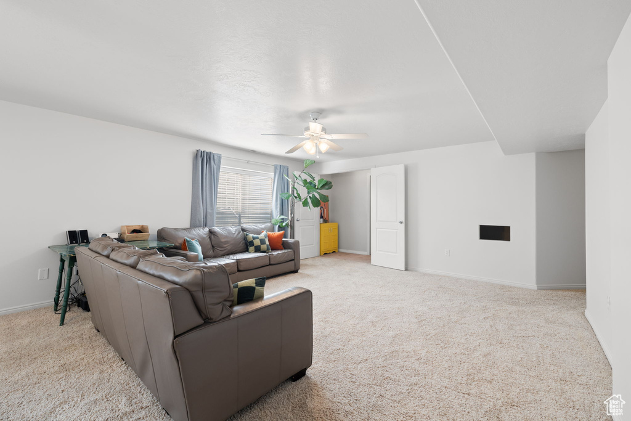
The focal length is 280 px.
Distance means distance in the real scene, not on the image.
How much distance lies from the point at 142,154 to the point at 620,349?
5.20 metres

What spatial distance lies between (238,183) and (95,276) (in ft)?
11.6

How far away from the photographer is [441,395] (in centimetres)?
177

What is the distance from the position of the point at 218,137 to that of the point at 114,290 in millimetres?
3199

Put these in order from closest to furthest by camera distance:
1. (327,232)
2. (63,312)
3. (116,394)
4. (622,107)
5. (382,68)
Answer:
(622,107), (116,394), (382,68), (63,312), (327,232)

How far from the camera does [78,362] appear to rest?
2135mm

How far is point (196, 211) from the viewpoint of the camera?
15.6 ft

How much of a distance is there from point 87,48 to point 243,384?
2.57 metres

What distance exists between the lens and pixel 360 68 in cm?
227

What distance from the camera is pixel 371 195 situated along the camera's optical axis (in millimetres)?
5941

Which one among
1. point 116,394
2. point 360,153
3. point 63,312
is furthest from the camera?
point 360,153

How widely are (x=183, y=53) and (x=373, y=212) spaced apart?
15.1 ft

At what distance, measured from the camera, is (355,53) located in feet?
6.72

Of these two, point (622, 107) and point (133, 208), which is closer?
point (622, 107)

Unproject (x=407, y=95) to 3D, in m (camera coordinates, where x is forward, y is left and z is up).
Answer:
(2.81, -0.93, 1.15)

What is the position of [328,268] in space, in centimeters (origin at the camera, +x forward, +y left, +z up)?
(559, -27, -116)

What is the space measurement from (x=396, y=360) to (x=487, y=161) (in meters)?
3.84

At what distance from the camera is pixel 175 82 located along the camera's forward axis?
8.47ft

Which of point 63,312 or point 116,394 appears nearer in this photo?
point 116,394

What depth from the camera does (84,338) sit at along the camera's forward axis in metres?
2.53

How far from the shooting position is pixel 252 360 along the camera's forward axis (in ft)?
5.13

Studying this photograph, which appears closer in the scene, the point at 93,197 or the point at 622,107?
the point at 622,107

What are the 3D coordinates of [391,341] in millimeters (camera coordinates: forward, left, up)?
(2510, -685, -1175)
